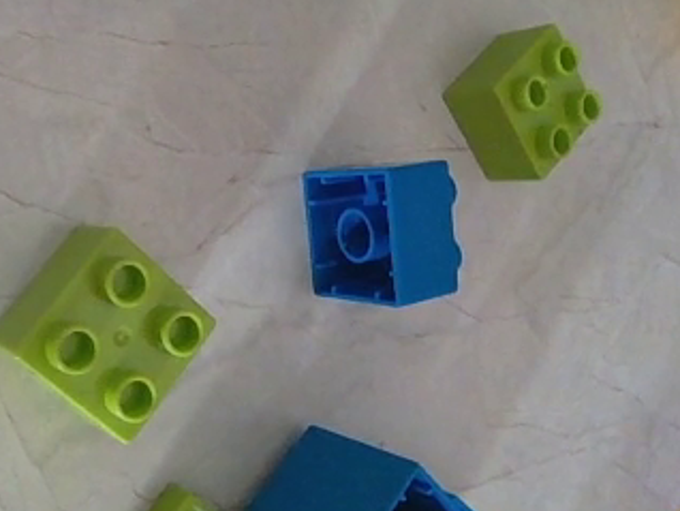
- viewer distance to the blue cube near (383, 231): 19.8 centimeters
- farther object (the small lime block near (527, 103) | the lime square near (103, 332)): the small lime block
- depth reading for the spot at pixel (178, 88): 18.8 centimeters
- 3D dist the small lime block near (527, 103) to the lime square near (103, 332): 12.7 centimeters
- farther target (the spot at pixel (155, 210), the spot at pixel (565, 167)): the spot at pixel (565, 167)
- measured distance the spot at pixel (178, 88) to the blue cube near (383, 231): 5.8 centimeters
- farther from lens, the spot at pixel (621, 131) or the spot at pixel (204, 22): the spot at pixel (621, 131)
